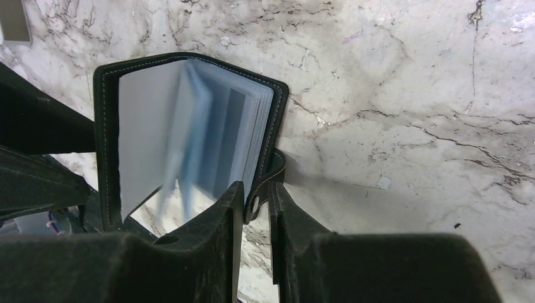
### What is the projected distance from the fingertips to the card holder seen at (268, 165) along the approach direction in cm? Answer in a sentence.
In the gripper's forward direction, the gap from the tips to the card holder seen at (268, 165) measures 2.3 cm.

